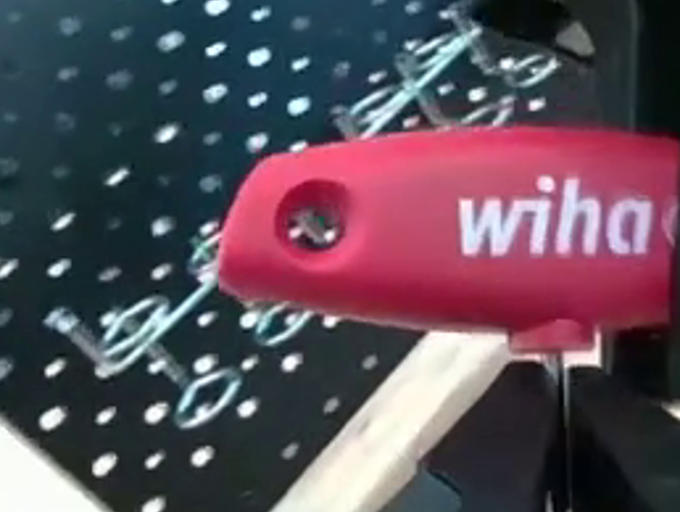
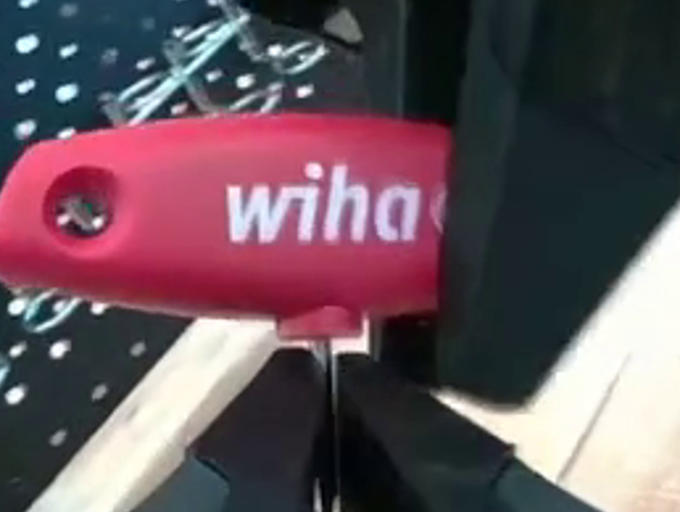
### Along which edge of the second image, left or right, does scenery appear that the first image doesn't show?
right

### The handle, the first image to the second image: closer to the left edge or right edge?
left edge

